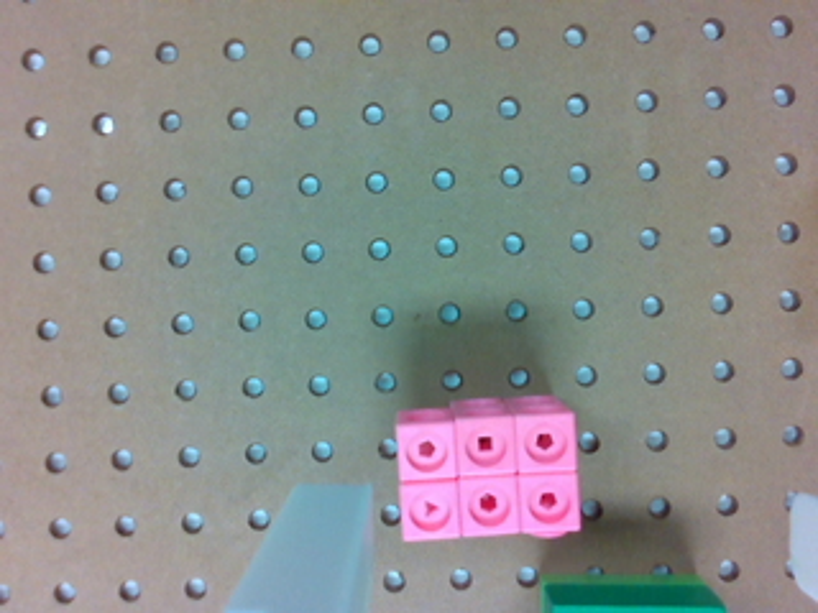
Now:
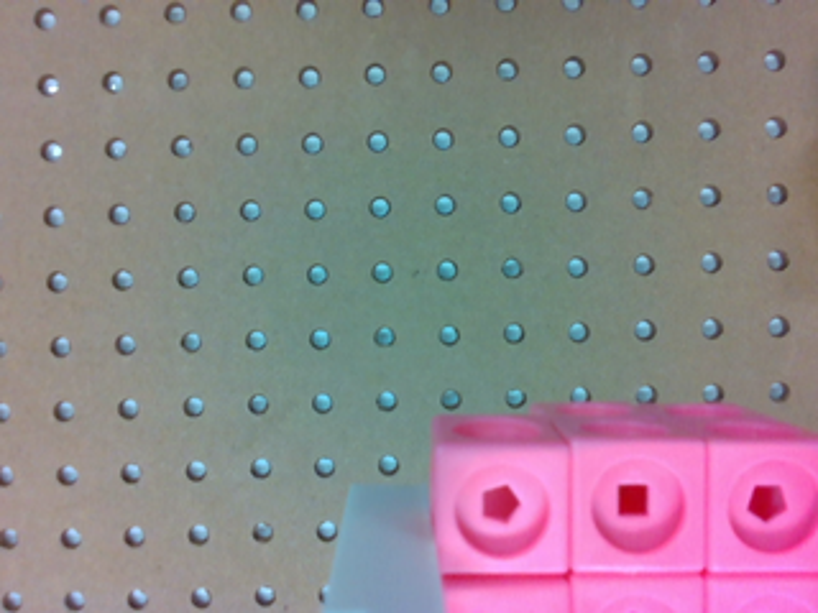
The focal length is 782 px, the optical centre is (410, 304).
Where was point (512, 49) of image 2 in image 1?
[513, 87]
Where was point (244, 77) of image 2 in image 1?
[238, 118]
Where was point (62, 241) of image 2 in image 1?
[52, 287]
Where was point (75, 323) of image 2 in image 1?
[66, 371]
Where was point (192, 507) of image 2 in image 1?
[189, 560]
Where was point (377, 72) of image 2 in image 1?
[374, 112]
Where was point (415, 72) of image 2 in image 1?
[414, 111]
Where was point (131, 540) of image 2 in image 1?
[126, 594]
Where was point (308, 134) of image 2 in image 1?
[304, 175]
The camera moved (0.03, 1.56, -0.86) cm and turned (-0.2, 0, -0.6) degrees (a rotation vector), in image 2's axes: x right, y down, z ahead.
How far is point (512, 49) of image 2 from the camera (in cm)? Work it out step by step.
In image 1: (513, 87)
Lens distortion: small
Without the rotation = (513, 87) rotated by (0.2, 0, 0.6) degrees = (515, 85)
Parallax in y = 85 - 49 = 36 px
Pixels from centre = 85 - 304 = -219 px
Depth = (focal length * move down - pixels from centre * move ahead) / parallax = (782 * 1.56 - (-219) * (-0.86)) / 36 = (1219.92 - 188.34) / 36 = 1031.58 / 36 = 28.7 cm
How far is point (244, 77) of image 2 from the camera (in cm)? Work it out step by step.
In image 1: (238, 118)
Lens distortion: small
Without the rotation = (238, 118) rotated by (0.2, 0, 0.6) degrees = (240, 113)
Parallax in y = 113 - 77 = 36 px
Pixels from centre = 113 - 304 = -191 px
Depth = (focal length * move down - pixels from centre * move ahead) / parallax = (782 * 1.56 - (-191) * (-0.86)) / 36 = (1219.92 - 164.26) / 36 = 1055.66 / 36 = 29.3 cm
